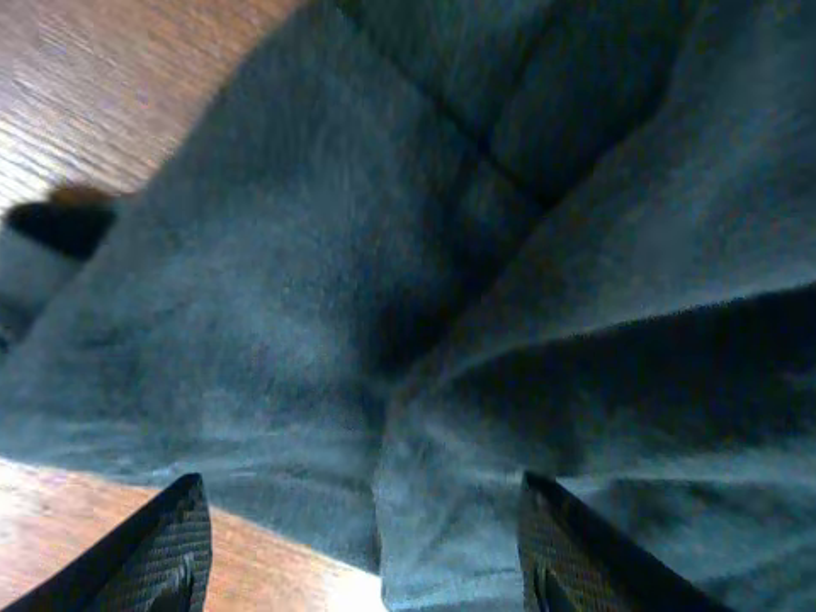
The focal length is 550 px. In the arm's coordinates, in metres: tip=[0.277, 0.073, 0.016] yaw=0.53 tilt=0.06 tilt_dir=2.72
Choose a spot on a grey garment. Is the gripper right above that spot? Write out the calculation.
Grey garment: at (507, 247)
Going straight down, the gripper lands at: (367, 433)
Gap right in the picture ≈ 0.025 m
Gap up in the picture ≈ 0.040 m
Picture right, in the arm's axes = (cos(yaw), sin(yaw)) = (cos(0.53), sin(0.53)) = (0.863, 0.506)
Picture up, in the arm's axes = (-sin(yaw), cos(yaw)) = (-0.506, 0.863)
Move = gap right × picture right + gap up × picture up = 0.025 × (0.863, 0.506) + 0.040 × (-0.506, 0.863) = (0.001, 0.047) m
New position = tip + move = (0.277, 0.073) + (0.001, 0.047) = (0.278, 0.120) m
Length of the move = √(0.001² + 0.047²) = 0.047 m
Lined up (within 0.02 m)? 0.047 ≥ 0.02, so no
